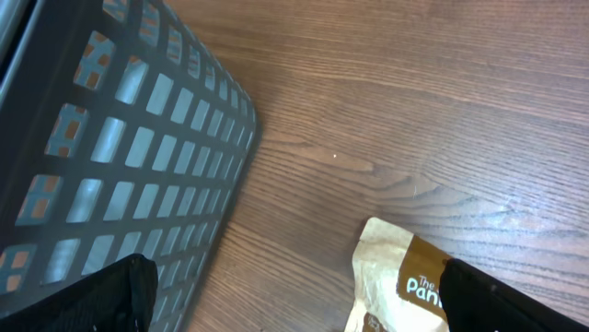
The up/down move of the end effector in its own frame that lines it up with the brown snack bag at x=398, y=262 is 11.8 cm down.
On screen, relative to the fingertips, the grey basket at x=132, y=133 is higher.
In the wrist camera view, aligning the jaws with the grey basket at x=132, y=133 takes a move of 9.8 cm left and 1.1 cm up.
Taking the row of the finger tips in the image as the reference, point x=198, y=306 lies below it.
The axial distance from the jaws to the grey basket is 9.9 cm.
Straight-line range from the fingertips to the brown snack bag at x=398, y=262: 19.6 cm.
